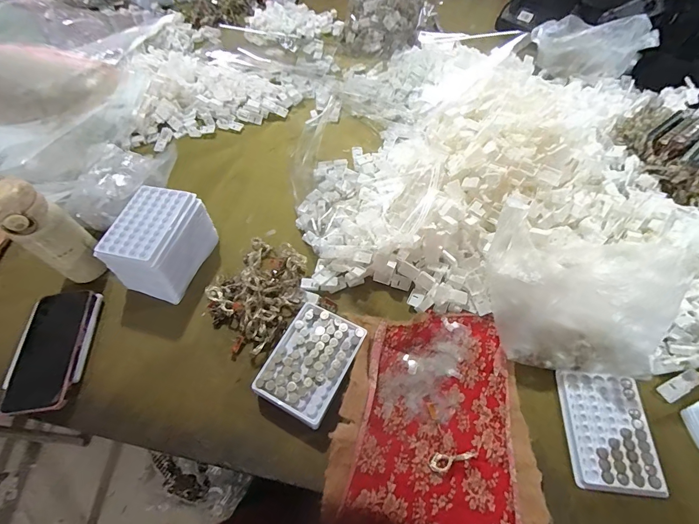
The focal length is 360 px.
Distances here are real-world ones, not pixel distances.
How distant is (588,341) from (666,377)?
114 millimetres

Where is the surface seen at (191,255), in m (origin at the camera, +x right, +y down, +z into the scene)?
(-0.243, -0.009, 0.556)

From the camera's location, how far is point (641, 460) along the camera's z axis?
1.340 ft

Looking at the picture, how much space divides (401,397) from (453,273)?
0.625 feet

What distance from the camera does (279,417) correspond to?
0.459 meters

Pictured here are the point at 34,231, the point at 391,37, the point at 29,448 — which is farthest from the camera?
the point at 29,448

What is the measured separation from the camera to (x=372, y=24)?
2.832 feet

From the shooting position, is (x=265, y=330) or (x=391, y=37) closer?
(x=265, y=330)

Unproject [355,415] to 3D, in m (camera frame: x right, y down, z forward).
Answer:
(0.006, 0.181, 0.427)

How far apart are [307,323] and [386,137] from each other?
0.414 m

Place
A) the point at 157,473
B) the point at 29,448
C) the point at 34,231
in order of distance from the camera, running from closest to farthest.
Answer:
1. the point at 34,231
2. the point at 157,473
3. the point at 29,448

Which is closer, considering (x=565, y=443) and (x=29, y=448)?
(x=565, y=443)

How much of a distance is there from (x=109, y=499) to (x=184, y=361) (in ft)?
3.178

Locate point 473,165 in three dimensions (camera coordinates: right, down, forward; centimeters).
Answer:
(19.0, -14.8, 55.6)

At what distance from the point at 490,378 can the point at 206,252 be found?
46.2 centimetres

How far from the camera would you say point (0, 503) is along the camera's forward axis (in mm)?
1113

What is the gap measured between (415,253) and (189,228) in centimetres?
34.0

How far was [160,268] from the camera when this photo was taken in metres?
0.495

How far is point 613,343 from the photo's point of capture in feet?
1.425

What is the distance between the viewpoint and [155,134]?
2.498 ft

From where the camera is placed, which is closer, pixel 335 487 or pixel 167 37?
pixel 335 487

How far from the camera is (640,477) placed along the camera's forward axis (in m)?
0.400

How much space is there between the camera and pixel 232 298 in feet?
1.783
